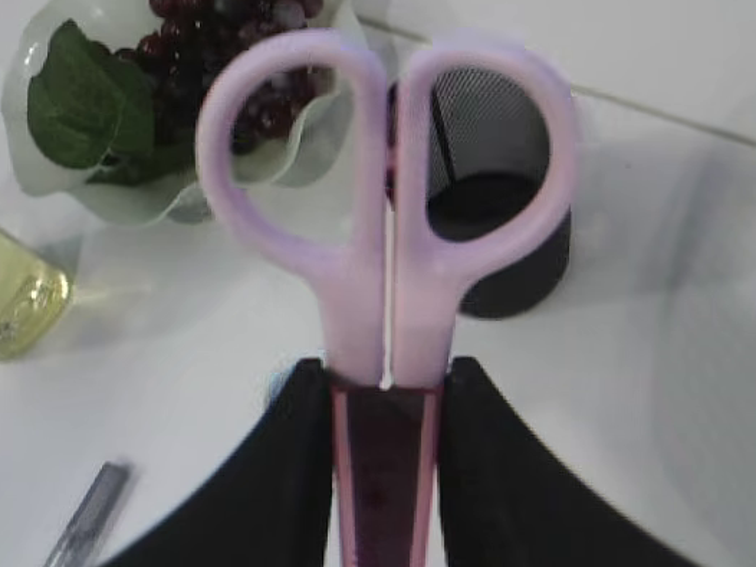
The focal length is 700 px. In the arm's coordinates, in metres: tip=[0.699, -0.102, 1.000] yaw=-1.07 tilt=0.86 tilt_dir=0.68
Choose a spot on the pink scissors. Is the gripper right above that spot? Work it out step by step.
Pink scissors: at (436, 271)
Spot straight below the gripper: (382, 379)
Error right in the image ≈ 0.013 m
Error up in the image ≈ 0.011 m
Image right, in the arm's axes = (cos(yaw), sin(yaw)) = (cos(-1.07), sin(-1.07)) = (0.480, -0.877)
Image up, in the arm's axes = (-sin(yaw), cos(yaw)) = (0.877, 0.480)
Move = error right × image right + error up × image up = 0.013 × (0.480, -0.877) + 0.011 × (0.877, 0.480) = (0.016, -0.006) m
Goal = tip + move = (0.699, -0.102) + (0.016, -0.006) = (0.715, -0.108) m
Length of the move = √(0.016² + (-0.006)²) = 0.017 m
Lined up (within 0.02 m)? 0.017 < 0.02, so yes
